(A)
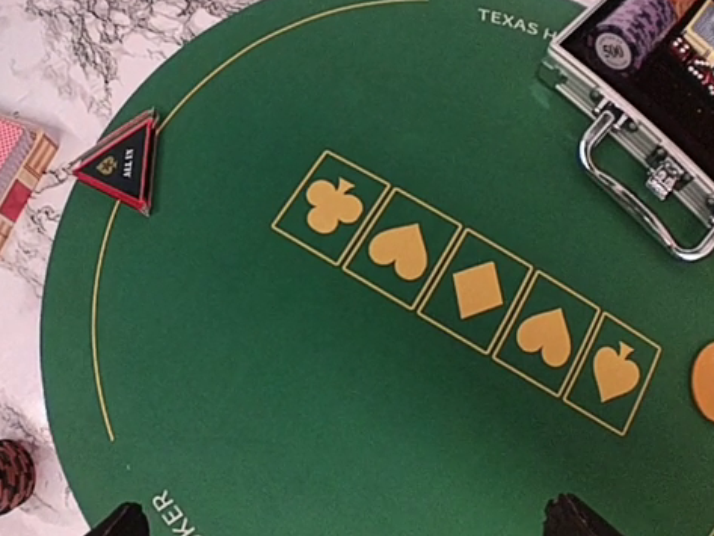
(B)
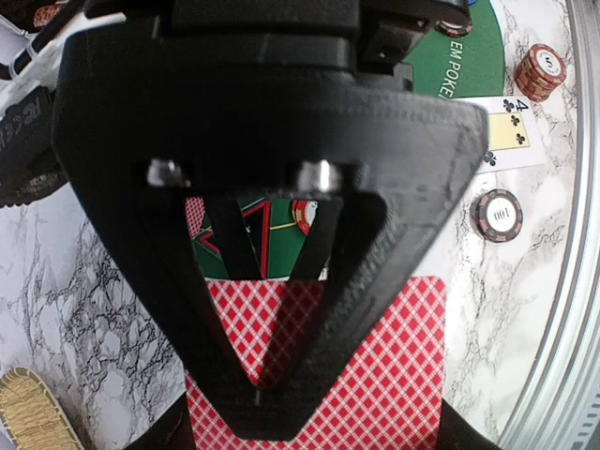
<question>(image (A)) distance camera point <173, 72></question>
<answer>Approximately 31.2 cm.</answer>
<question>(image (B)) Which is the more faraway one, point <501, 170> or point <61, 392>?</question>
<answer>Point <61, 392> is more distant.</answer>
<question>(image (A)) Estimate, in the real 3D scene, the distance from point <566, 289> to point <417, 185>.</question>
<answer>Roughly 10.1 cm.</answer>
